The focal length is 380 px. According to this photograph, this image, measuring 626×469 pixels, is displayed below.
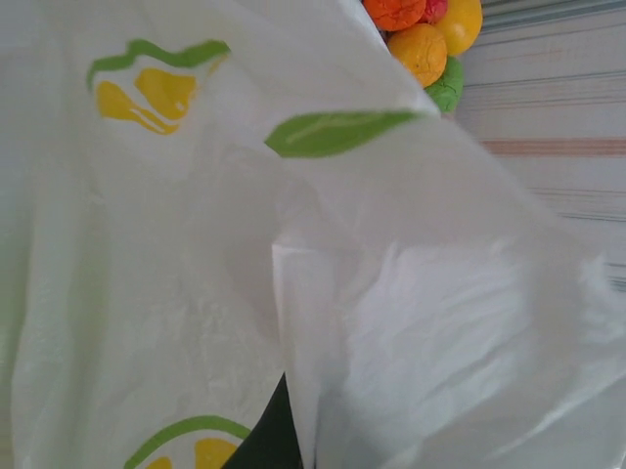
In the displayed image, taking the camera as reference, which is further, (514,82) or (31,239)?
(514,82)

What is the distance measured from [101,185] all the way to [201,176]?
54 mm

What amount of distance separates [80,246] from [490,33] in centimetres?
77.8

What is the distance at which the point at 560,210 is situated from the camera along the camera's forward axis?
0.667 meters

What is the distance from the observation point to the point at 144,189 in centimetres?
21.7

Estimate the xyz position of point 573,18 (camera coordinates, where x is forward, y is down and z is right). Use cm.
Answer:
(62.8, -35.6, 44.0)

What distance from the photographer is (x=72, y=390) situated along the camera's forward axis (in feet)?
0.615

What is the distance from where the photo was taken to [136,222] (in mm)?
215

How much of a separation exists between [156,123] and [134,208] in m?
0.051

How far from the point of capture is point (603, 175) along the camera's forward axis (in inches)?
24.71

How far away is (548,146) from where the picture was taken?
2.191ft

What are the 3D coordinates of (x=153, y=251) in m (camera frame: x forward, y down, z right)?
(0.218, 0.011, -0.089)

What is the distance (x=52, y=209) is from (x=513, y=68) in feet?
2.496

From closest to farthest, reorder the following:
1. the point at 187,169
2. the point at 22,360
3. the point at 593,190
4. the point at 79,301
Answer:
the point at 22,360 → the point at 79,301 → the point at 187,169 → the point at 593,190

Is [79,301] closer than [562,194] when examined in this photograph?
Yes

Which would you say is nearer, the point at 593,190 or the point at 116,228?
the point at 116,228

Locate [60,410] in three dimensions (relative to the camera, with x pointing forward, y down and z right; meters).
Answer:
(0.183, 0.087, -0.121)

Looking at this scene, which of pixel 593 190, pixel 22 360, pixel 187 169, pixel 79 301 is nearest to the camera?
pixel 22 360

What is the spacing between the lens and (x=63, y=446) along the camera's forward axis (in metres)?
0.182

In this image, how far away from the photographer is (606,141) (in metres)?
0.621

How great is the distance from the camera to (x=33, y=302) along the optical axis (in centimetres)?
18.2

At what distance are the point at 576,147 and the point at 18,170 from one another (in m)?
0.765

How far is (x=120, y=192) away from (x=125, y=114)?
4.4cm
